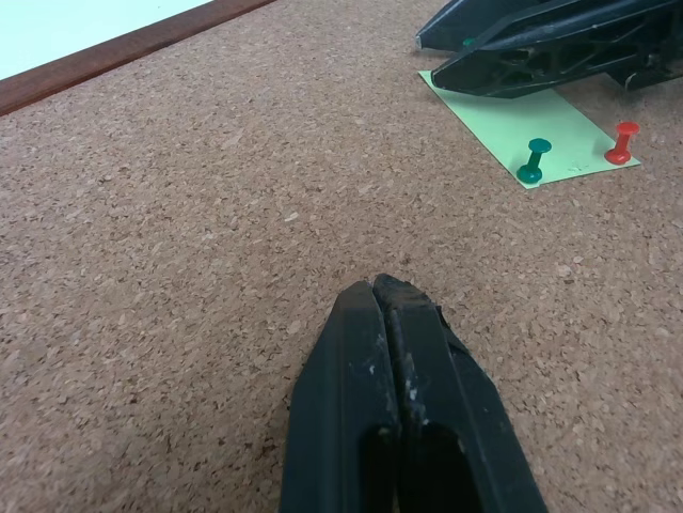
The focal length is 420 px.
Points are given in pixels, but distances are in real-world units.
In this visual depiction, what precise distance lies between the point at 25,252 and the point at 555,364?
0.448ft

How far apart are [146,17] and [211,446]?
19.8 centimetres

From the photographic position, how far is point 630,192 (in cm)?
13.8

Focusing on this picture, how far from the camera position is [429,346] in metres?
0.07

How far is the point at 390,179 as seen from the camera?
0.14 metres

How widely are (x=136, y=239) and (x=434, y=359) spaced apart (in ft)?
0.29

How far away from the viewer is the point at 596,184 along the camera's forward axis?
0.459 feet

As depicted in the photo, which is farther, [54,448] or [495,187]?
[495,187]

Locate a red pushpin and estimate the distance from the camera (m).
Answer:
(621, 140), 0.141 m

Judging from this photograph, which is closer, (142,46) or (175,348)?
(175,348)

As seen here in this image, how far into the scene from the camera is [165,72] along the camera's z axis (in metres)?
0.17

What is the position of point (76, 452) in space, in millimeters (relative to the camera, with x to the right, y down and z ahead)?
(-52, 37, 81)

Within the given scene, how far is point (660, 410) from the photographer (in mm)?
93

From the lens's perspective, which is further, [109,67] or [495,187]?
[109,67]

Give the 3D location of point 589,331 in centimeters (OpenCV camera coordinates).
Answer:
(6.2, 1.8, 10.4)

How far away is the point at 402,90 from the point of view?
0.17 meters

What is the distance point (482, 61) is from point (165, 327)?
0.14m

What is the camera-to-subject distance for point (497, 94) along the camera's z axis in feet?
0.52
